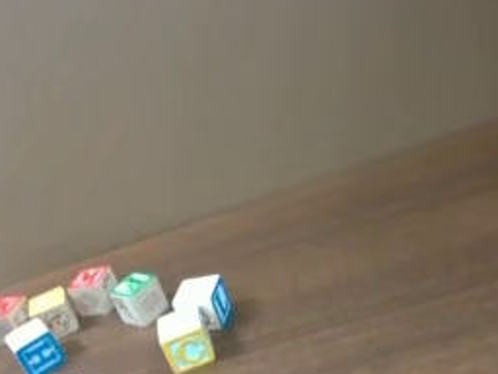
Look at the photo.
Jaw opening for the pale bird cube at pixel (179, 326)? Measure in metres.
About 0.032 m, judging by the image.
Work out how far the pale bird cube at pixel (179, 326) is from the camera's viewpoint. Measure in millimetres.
Its depth is about 427 mm.
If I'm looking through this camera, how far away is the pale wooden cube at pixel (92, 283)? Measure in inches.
It's roughly 20.7 in from the lens.
